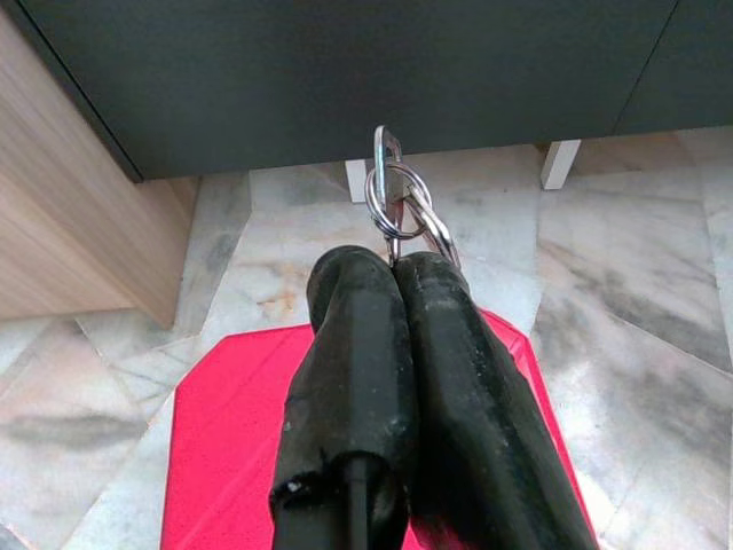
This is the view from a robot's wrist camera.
Camera distance of pixel (576, 402)? 70.5 centimeters
Pixel (46, 187) or pixel (624, 193): which one is farther away from the camera? pixel (624, 193)
Please give distance of pixel (624, 193) from pixel (46, 187). 95.5 centimeters
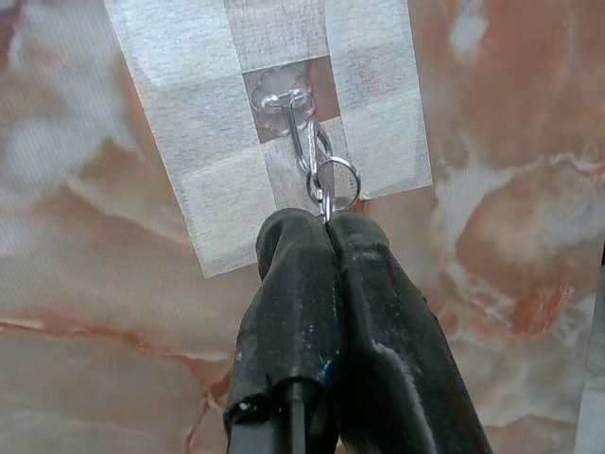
Camera distance of pixel (511, 154)? 16.5 centimeters
Pixel (486, 391) or pixel (71, 113): which one is farther away from the camera? pixel (486, 391)
Please give distance of pixel (220, 338) from pixel (342, 258). 9.8 centimeters
